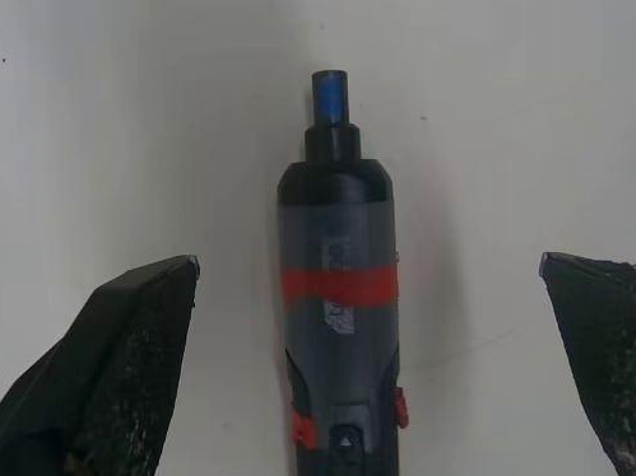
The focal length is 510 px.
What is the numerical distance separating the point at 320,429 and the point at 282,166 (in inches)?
2.89

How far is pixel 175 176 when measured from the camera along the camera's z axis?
0.484 ft

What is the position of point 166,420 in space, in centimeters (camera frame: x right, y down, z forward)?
(-2.5, 3.0, 8.3)

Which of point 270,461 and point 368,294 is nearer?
point 368,294

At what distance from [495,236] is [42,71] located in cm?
14.2

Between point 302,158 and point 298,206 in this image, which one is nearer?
point 298,206

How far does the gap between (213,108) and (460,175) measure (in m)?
0.075

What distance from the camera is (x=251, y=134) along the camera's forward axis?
146 millimetres

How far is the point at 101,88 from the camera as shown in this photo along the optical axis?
0.479 feet

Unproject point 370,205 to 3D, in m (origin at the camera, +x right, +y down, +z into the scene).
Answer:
(0.013, -0.008, 0.123)

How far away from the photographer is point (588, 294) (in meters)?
0.085

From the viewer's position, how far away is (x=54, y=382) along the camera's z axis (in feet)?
0.202

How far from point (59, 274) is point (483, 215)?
127mm

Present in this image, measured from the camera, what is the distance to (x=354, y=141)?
13.1 centimetres

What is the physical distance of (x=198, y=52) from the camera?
14.4cm

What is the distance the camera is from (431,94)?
0.144m

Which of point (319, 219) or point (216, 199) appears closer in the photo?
point (319, 219)

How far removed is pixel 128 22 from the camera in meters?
0.144

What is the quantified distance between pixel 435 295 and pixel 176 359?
0.278 feet

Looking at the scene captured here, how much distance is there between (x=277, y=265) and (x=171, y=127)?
51 millimetres

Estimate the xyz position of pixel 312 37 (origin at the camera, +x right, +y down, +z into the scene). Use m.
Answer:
(-0.002, -0.058, 0.143)
